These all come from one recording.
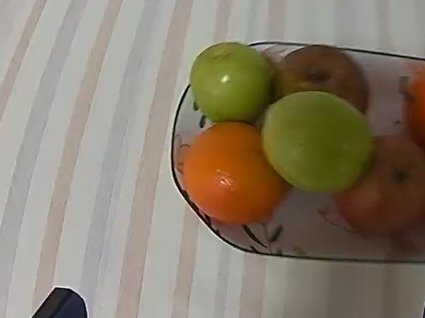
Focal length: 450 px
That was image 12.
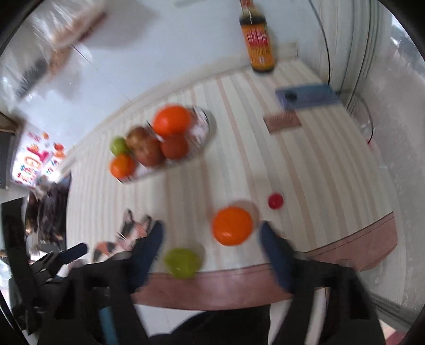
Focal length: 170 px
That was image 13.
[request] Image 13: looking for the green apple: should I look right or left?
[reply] left
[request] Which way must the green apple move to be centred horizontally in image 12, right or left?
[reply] left
